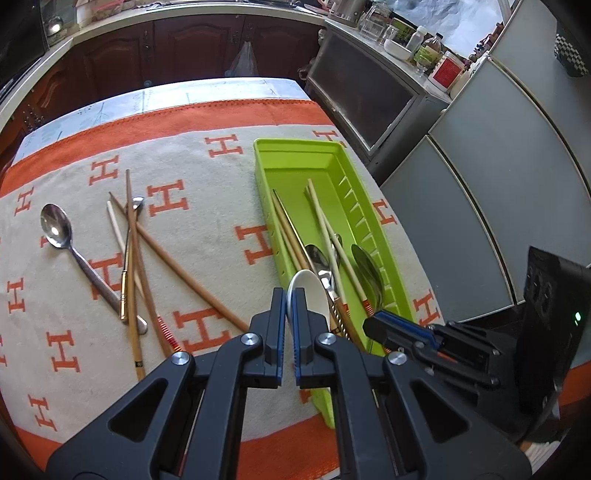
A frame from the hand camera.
**Camera-to-table at (222, 92) range? Use centimetres. Reply in plain English.**
It's 35.5 cm away.

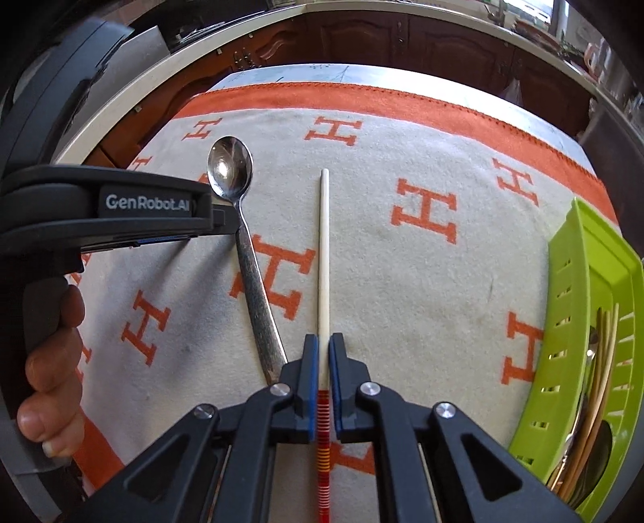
**Camera-to-chopstick at (324, 258) range? Use centimetres. Reply in plain English.**
It's 14.7 cm away.

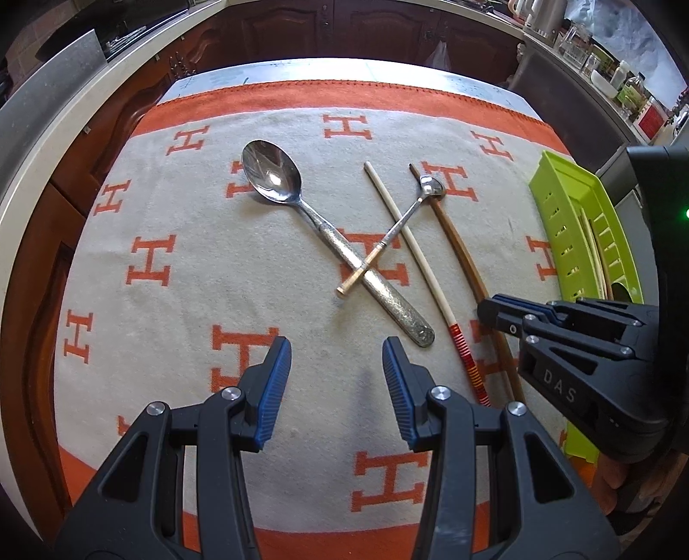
**Camera-to-pixel (279, 169) range? Use centimetres. Reply in plain English.**
It's 19.3 cm away.

